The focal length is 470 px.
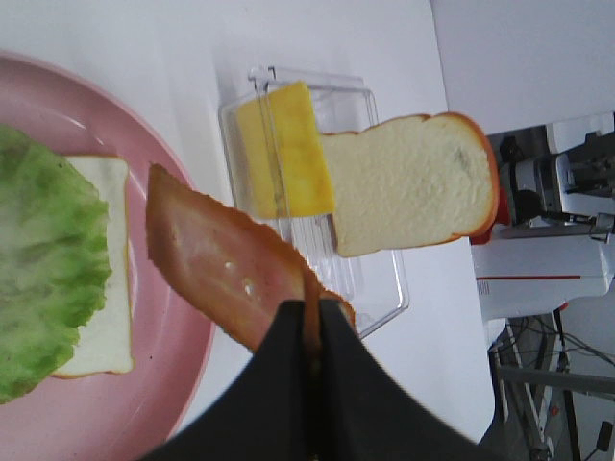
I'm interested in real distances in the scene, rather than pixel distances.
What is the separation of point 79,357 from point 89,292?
29 millimetres

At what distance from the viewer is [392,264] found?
0.401m

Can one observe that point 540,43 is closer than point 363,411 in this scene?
No

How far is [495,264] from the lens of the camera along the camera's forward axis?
1.796m

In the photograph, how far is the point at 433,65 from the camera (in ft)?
2.033

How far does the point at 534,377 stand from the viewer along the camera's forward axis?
252.1 centimetres

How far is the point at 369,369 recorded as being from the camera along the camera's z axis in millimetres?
85

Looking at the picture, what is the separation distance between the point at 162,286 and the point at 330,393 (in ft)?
0.676

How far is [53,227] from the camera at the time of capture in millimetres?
208

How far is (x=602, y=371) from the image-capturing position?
116.28 inches

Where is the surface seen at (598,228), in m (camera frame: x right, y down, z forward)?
(0.953, 0.061, 1.561)

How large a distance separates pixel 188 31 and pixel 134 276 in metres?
0.166

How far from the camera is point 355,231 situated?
0.387 metres

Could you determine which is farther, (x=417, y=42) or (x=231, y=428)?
(x=417, y=42)

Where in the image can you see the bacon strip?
(222,270)

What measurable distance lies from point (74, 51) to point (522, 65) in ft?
1.699

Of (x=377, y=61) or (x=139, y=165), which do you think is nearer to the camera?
(x=139, y=165)

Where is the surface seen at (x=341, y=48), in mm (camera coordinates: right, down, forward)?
(34, -154, 455)
